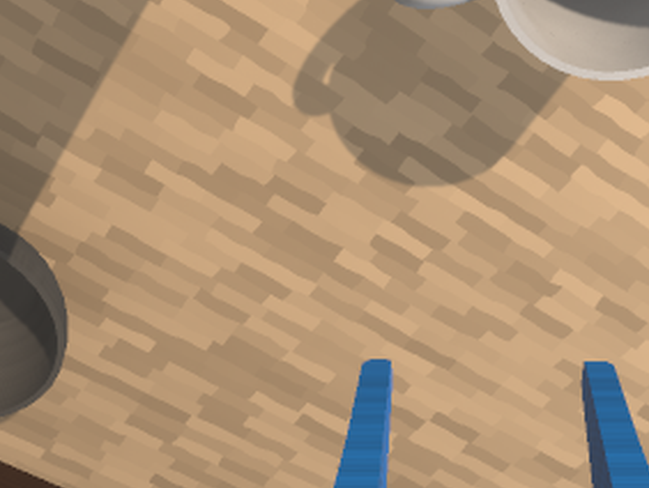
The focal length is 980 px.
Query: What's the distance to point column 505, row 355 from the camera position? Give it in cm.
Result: Around 48.2 centimetres.
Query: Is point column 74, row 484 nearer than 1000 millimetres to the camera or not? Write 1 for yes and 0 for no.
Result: 1
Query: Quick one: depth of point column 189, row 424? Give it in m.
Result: Around 0.527 metres.
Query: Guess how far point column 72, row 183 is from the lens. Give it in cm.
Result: Around 45.0 centimetres.
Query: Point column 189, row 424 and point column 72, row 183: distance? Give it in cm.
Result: Around 14.8 centimetres.
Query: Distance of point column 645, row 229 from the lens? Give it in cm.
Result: Around 43.2 centimetres.
